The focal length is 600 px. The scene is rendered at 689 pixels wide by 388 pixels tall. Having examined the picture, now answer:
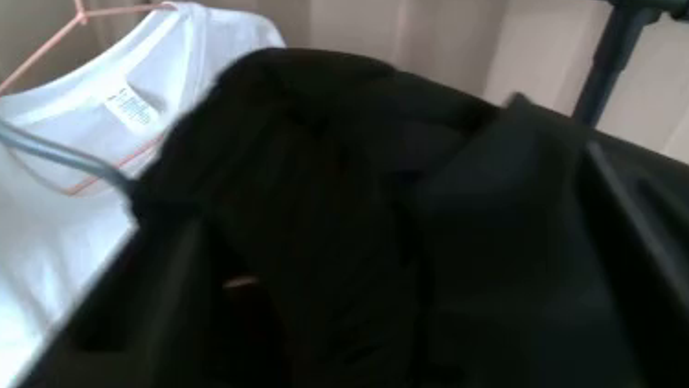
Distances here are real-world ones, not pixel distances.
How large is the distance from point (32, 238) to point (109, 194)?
0.074 m

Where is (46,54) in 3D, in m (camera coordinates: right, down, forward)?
(-0.377, -0.178, 0.758)

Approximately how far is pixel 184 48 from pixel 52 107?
129mm

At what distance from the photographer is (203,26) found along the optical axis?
0.518 meters

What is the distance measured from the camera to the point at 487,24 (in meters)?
0.602

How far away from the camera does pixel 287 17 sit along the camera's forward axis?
2.136ft

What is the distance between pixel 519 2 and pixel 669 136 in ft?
0.889

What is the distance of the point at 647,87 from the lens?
0.645 meters

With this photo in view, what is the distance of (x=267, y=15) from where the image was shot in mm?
654

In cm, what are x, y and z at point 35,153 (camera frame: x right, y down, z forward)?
(-21.0, -2.8, 40.8)

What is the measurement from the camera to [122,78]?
0.456 meters

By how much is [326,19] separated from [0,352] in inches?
17.17

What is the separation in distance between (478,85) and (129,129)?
0.372 meters

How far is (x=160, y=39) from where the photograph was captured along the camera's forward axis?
480mm

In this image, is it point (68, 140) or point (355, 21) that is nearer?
point (68, 140)

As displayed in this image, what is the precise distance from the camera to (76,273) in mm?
509

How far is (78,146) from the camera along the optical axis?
0.448 meters

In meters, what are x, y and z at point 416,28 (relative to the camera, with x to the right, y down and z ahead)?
(0.081, -0.186, 0.659)

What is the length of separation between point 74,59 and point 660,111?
2.335ft
